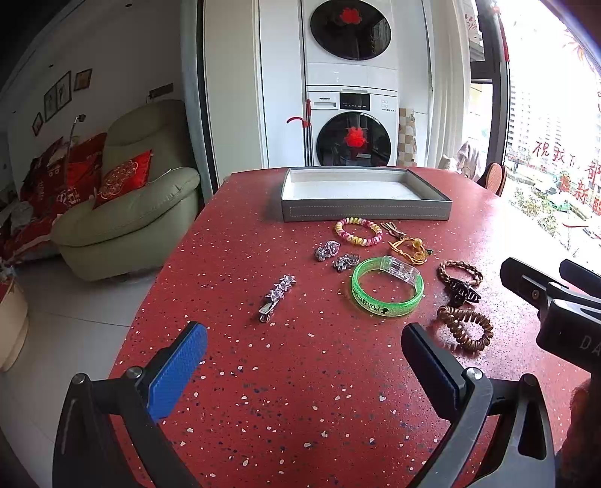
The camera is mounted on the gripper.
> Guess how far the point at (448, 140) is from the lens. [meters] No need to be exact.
1.07
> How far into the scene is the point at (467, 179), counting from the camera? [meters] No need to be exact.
0.58
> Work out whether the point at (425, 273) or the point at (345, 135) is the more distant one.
point at (345, 135)
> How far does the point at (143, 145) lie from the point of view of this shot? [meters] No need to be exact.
1.16
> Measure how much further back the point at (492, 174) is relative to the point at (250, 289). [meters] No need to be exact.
0.50
